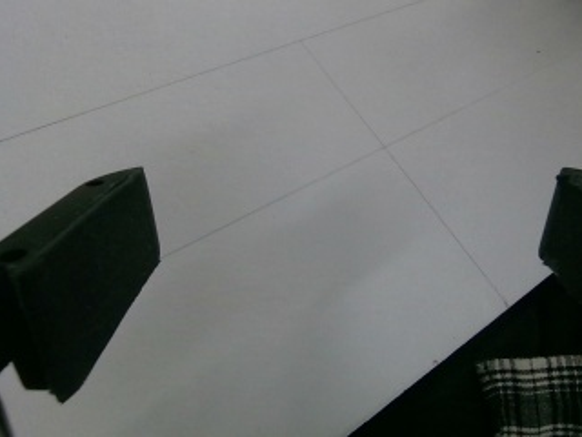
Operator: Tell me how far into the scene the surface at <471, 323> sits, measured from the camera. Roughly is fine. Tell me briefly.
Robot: Roughly 18 cm from the viewpoint.
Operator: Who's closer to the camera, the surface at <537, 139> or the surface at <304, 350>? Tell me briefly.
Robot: The surface at <304, 350>, it seems.
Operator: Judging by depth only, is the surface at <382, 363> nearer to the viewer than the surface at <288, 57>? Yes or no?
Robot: Yes.
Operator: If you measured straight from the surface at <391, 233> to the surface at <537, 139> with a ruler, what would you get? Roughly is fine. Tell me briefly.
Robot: Estimated: 13 cm.
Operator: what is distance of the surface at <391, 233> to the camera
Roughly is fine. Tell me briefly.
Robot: Somewhere near 20 cm.
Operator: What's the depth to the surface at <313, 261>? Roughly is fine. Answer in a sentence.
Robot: It's roughly 19 cm from the lens.
